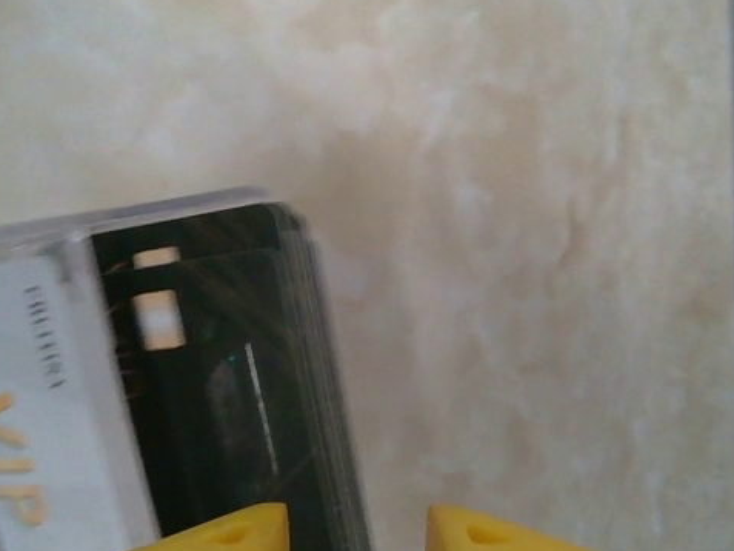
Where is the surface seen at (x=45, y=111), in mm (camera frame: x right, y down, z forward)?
(-79, -40, 149)

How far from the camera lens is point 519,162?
8.93 inches

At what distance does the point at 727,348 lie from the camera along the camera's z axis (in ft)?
0.98

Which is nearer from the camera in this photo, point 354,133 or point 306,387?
point 306,387

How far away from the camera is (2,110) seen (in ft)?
0.47

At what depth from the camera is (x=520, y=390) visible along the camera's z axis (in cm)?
23.1

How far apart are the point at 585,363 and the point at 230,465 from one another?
17.8 cm

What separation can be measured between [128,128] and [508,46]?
5.39 inches

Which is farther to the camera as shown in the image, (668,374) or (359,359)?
(668,374)

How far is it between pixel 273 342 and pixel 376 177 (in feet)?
0.32

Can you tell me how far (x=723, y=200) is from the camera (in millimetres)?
293

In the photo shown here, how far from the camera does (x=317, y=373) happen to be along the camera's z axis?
0.11 metres

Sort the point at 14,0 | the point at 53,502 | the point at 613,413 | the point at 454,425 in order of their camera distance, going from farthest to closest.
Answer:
the point at 613,413
the point at 454,425
the point at 14,0
the point at 53,502

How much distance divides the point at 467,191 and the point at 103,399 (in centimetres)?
14.7

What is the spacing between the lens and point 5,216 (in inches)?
5.71

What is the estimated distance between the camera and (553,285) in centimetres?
23.8

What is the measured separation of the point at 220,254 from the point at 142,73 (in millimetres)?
78

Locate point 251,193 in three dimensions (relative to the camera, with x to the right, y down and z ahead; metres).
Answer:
(-0.033, -0.024, 0.176)

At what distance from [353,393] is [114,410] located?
101mm

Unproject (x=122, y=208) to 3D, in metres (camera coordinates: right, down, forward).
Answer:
(-0.064, -0.017, 0.158)

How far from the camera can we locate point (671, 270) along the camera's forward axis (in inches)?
10.80

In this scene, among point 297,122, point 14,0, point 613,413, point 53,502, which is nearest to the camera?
point 53,502

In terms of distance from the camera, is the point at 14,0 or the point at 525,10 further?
the point at 525,10
